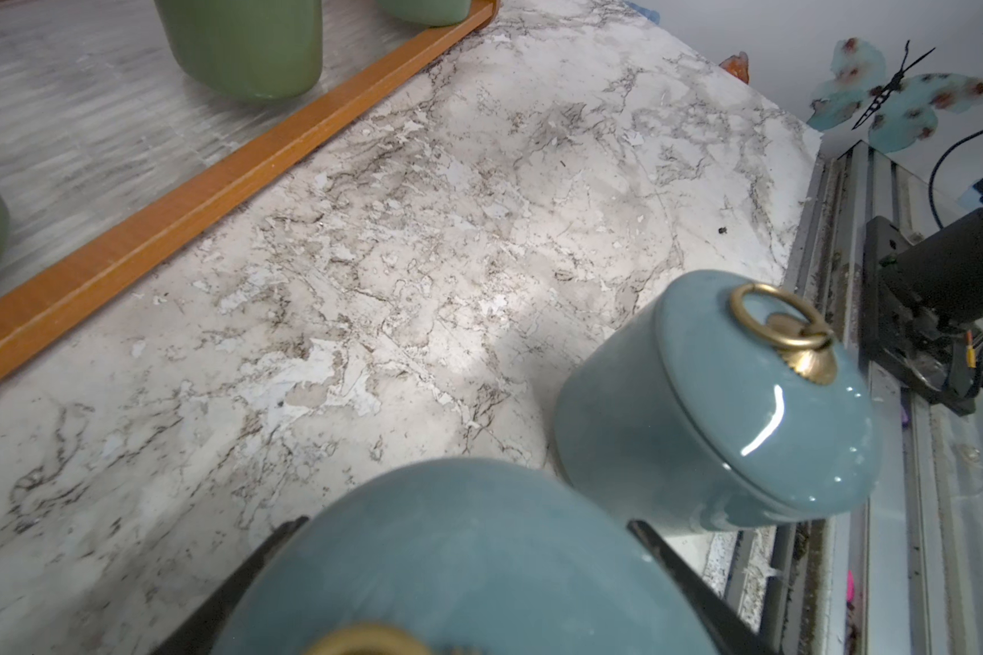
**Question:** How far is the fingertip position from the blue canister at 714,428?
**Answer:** 7.2 cm.

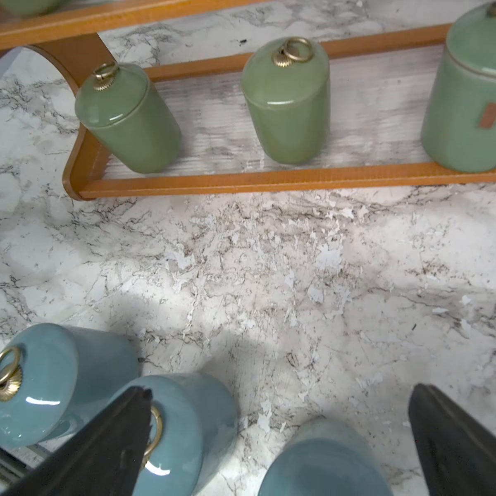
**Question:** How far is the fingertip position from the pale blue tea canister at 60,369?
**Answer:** 17.4 cm.

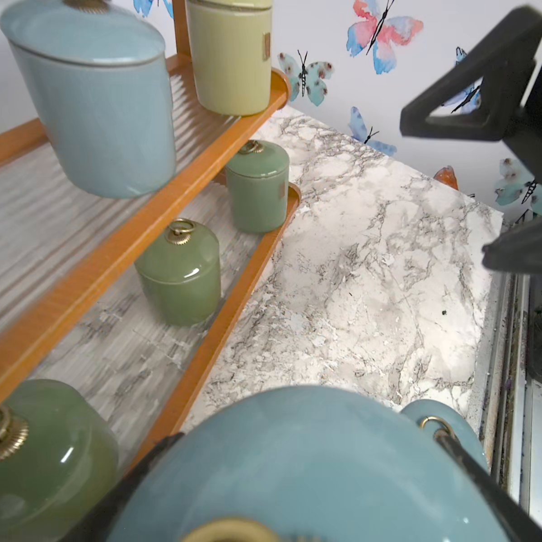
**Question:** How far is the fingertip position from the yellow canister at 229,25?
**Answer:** 29.4 cm.

